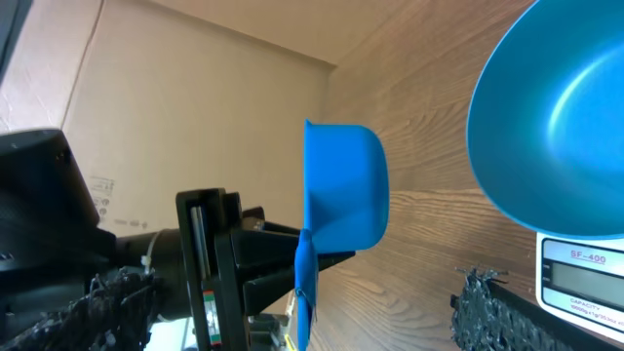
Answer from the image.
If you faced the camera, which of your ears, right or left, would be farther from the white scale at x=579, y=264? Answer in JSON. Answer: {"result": "right"}
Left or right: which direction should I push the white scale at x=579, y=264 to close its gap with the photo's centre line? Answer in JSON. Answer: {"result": "left"}
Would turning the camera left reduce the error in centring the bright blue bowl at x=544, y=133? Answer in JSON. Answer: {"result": "no"}
